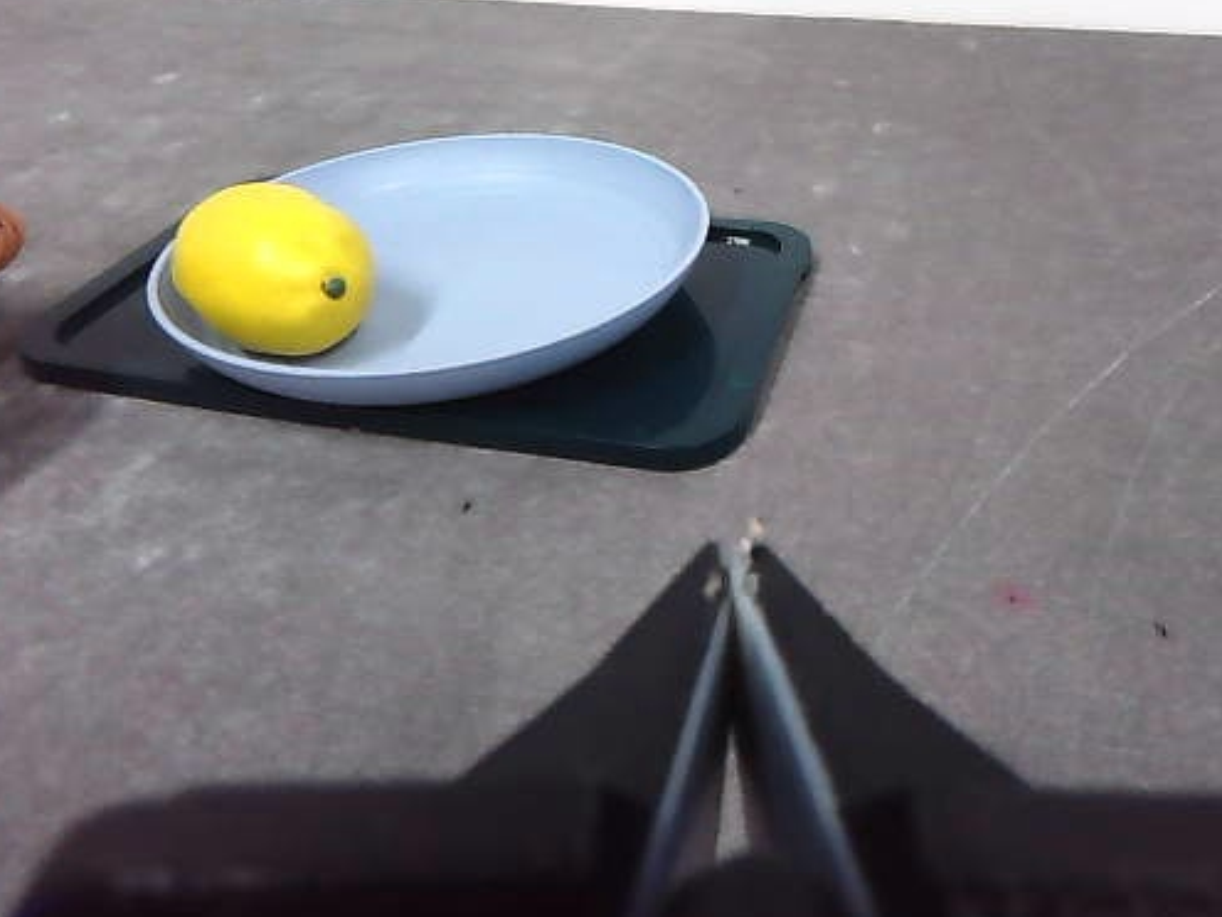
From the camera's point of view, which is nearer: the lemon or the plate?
the lemon
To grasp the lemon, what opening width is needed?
~66 mm
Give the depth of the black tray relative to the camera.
~366 mm
